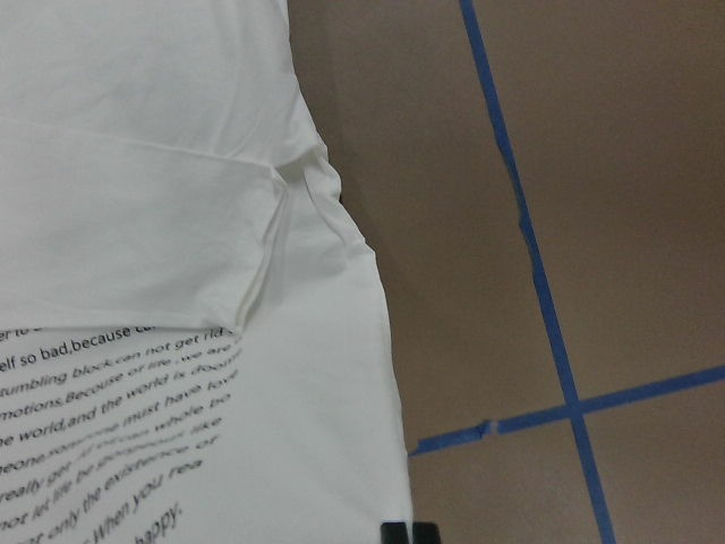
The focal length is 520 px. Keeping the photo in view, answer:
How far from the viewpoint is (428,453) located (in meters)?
0.39

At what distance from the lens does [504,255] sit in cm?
39.8

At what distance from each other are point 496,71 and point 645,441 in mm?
299

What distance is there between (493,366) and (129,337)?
255mm

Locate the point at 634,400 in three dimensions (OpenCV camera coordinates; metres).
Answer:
(0.200, 0.096, 0.386)

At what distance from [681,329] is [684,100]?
0.571ft

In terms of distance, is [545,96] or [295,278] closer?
[295,278]

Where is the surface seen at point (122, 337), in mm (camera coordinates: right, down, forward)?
(-152, 42, 330)

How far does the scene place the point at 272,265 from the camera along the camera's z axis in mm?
366

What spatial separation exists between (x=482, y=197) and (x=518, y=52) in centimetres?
11.7

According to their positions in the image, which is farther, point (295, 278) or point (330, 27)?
point (330, 27)

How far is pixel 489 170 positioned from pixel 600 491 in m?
0.25

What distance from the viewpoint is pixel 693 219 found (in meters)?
0.39

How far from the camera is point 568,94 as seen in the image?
0.40m

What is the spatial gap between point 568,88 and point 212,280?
0.30 m

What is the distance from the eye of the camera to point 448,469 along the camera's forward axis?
15.40 inches

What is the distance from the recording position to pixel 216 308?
1.149 ft

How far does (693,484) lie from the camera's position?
38.1 cm

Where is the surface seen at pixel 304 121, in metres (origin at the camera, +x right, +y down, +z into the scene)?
(-0.044, -0.110, 0.387)

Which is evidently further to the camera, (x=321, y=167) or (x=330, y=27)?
(x=330, y=27)

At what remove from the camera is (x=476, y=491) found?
0.39 meters
